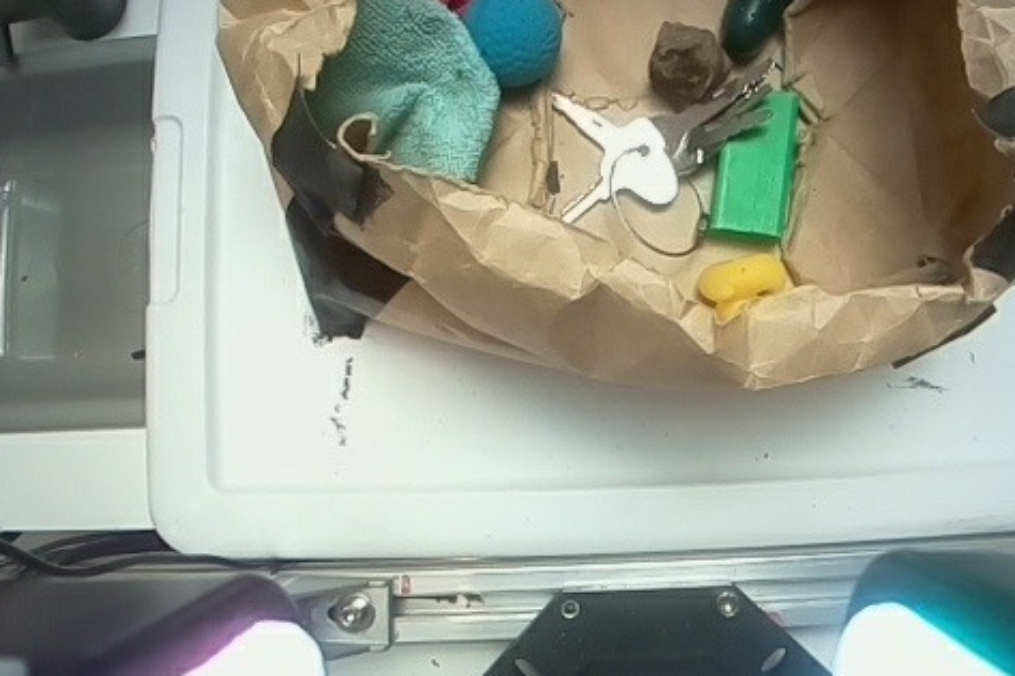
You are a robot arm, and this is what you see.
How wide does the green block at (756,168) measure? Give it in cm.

Something like 3.2 cm.

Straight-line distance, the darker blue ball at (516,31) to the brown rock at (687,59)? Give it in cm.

Estimated: 6.8 cm.

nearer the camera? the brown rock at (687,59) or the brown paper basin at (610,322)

The brown paper basin.

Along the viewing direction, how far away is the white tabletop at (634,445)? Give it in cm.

Somewhere near 28.8 cm.

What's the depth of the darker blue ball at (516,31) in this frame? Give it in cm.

I'd say 26.7 cm.

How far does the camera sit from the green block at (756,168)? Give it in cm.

The depth is 28.4 cm.

